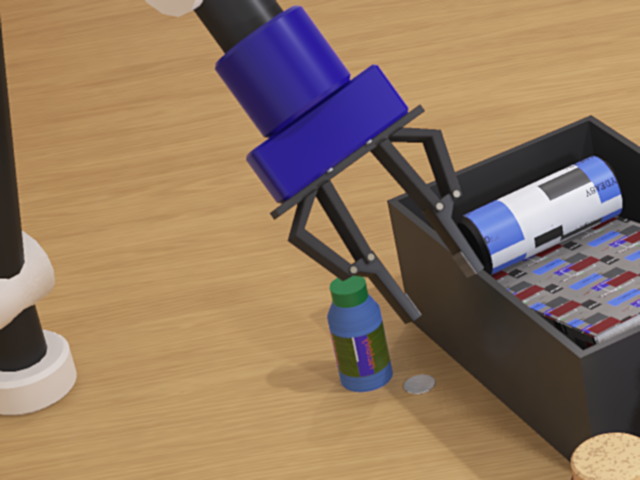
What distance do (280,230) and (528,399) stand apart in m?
0.421

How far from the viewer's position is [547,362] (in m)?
1.761

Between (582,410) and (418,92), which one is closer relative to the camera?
(582,410)

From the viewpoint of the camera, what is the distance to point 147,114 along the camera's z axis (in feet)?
7.939

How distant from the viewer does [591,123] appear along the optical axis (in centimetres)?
199.4

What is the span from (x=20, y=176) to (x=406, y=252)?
55.5 cm

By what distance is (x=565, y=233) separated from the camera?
1.915m

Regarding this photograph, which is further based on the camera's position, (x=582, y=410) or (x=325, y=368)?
(x=325, y=368)

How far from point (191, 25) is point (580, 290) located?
0.866 m

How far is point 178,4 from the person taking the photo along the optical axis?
157.7 cm

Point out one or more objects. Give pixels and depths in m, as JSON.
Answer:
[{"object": "can", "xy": [543, 214], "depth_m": 1.901}, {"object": "book", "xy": [583, 282], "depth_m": 1.849}]

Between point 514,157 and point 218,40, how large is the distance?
0.459m

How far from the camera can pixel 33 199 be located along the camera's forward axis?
7.574 ft

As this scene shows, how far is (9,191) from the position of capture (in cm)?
188.5

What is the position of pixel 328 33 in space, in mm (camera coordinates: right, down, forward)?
(9, -220, 2504)

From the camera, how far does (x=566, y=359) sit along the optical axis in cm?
172.6

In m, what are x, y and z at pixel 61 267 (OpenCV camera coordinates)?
(-0.240, 0.026, 2.186)
